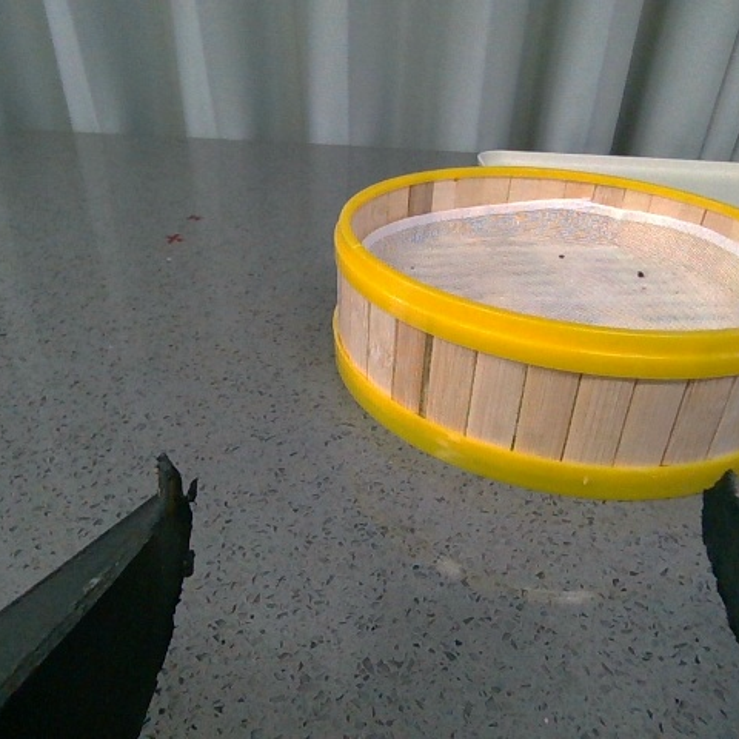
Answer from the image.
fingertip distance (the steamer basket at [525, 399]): 11.2 cm
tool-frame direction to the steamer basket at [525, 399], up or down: down
